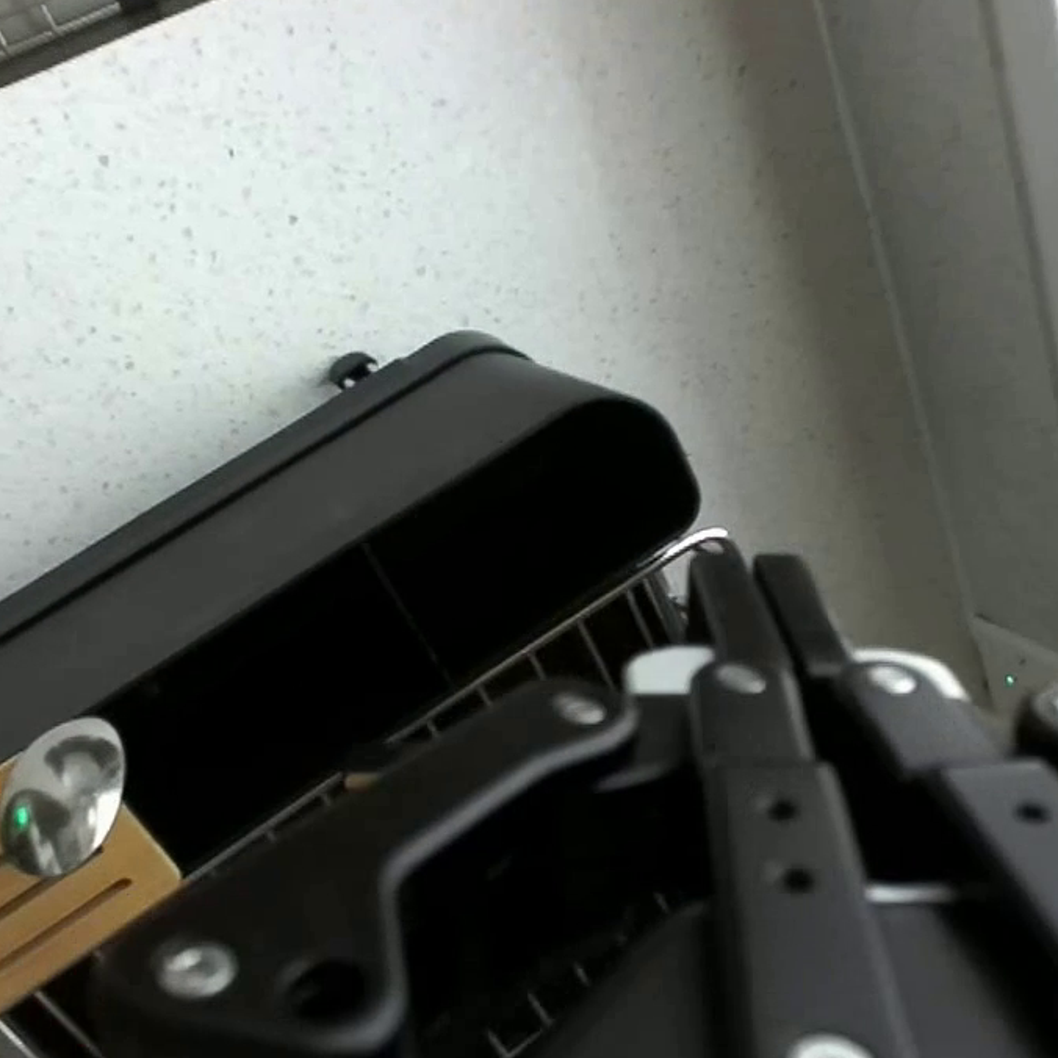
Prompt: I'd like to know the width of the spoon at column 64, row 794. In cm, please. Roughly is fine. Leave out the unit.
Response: 3

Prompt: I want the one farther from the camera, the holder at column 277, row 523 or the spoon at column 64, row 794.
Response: holder

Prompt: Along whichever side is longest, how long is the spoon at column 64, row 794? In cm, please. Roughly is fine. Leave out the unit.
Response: 4

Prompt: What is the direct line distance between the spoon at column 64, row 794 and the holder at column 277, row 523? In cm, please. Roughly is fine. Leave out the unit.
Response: 11

